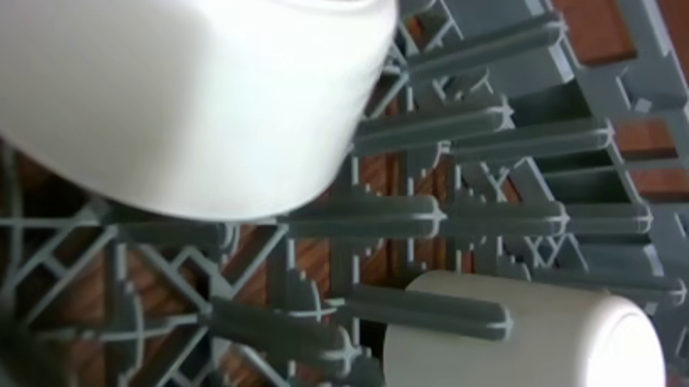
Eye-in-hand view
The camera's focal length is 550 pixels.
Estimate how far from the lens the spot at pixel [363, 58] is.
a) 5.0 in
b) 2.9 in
a
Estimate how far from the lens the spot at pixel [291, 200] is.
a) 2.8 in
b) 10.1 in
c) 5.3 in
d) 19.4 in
c
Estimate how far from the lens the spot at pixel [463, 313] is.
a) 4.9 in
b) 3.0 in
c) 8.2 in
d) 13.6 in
c
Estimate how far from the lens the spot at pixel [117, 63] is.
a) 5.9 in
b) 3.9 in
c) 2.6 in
b
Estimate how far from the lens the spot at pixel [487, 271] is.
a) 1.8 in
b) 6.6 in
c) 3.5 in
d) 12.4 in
d
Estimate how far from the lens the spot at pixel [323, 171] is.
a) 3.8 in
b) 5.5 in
b
